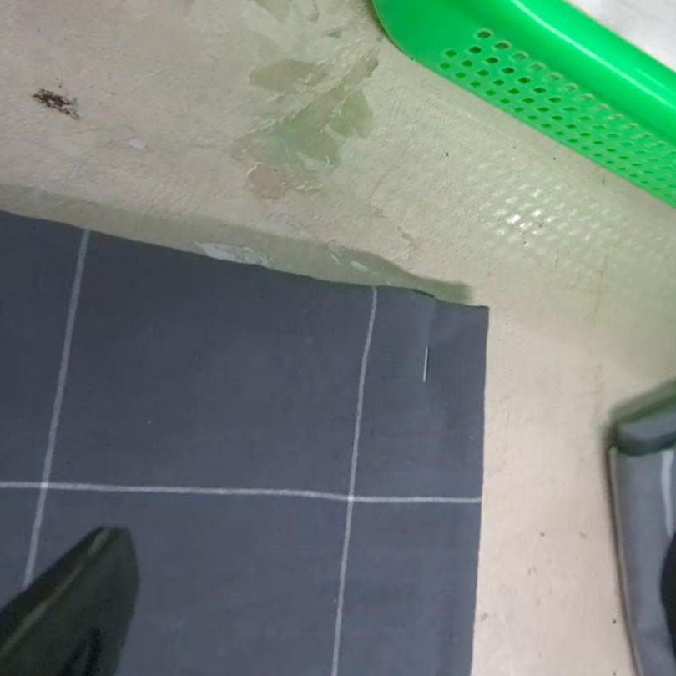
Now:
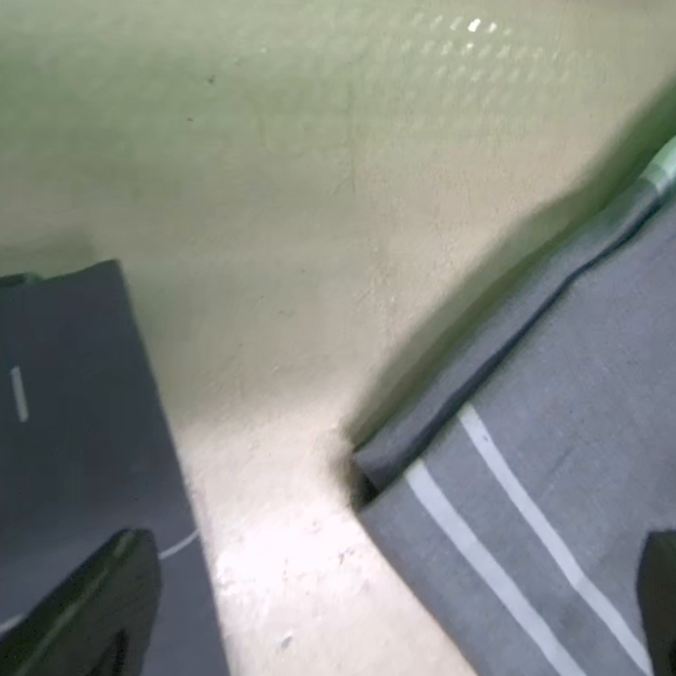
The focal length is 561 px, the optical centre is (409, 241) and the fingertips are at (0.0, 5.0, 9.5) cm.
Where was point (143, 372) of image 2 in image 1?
[483, 378]
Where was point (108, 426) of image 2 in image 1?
[461, 402]
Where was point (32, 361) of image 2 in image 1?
[435, 347]
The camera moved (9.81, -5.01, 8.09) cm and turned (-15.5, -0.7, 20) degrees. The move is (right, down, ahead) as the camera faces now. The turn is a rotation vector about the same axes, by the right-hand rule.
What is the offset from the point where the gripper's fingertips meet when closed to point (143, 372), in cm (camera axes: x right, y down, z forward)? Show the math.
Match in image 1: (483, 378)
Lens distortion: small
With the camera's turn undone = (483, 378) rotated by (15.5, 0.7, -20) degrees = (504, 193)
Disparity in x = 504 - 143 = 361 px
Pixels from centre = 504 - 409 = 95 px
Depth = (focal length * move right - pixels from centre * move ahead) / disparity = (561 * 9.81 - 95 * 8.09) / 361 = (5503.41 - 768.55) / 361 = 4734.86 / 361 = 13.1 cm
Right of the camera: about -6.2 cm
Down from the camera: about 2.9 cm
From the fingertips = (right, down, depth) - fingertips = (-6.2, 2.9, 13.1) - (0.0, 5.0, 9.5) = (-6.2, -2.1, 3.6) cm
Between the fingers? no
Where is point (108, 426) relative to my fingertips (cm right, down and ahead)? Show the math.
Match in image 1: (461, 402)
Lens distortion: small
With the camera's turn undone = (461, 402) rotated by (15.5, 0.7, -20) degrees = (490, 222)
Disparity in x = 490 - 108 = 382 px
Pixels from centre = 490 - 409 = 81 px
Depth = (focal length * move right - pixels from centre * move ahead) / disparity = (561 * 9.81 - 81 * 8.09) / 382 = (5503.41 - 655.29) / 382 = 4848.12 / 382 = 12.7 cm
Right of the camera: about -6.8 cm
Down from the camera: about 3.9 cm
From the fingertips = (right, down, depth) - fingertips = (-6.8, 3.9, 12.7) - (0.0, 5.0, 9.5) = (-6.8, -1.1, 3.2) cm
Between the fingers? no
